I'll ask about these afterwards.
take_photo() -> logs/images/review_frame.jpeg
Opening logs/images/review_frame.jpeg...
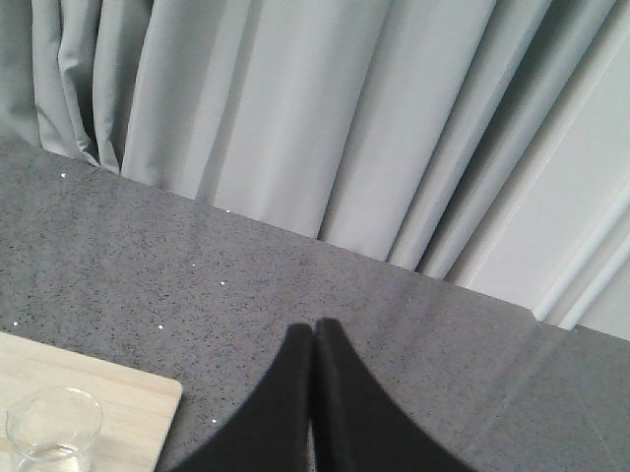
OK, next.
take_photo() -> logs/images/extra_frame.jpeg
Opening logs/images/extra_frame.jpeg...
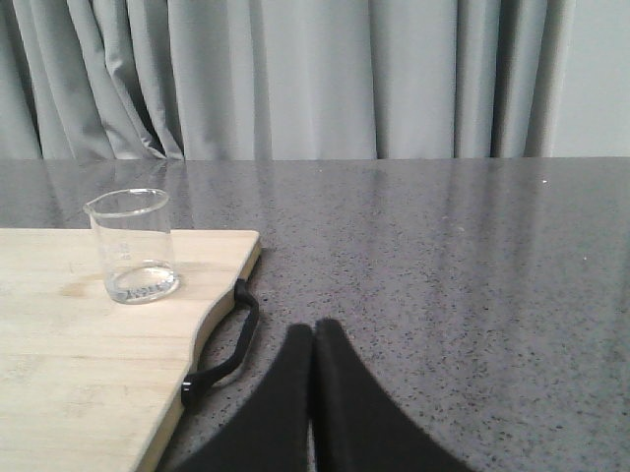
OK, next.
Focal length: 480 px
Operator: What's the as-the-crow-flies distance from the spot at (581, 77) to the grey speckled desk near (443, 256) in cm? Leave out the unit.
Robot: 41.7
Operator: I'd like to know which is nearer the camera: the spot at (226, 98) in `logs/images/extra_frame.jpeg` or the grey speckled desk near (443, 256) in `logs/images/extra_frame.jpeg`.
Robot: grey speckled desk near (443, 256) in `logs/images/extra_frame.jpeg`
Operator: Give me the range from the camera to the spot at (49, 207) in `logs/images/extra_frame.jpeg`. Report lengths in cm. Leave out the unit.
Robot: 53.9
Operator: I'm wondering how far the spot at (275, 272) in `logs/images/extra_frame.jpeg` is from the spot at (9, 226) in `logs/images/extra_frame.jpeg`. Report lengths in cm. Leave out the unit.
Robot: 29.9
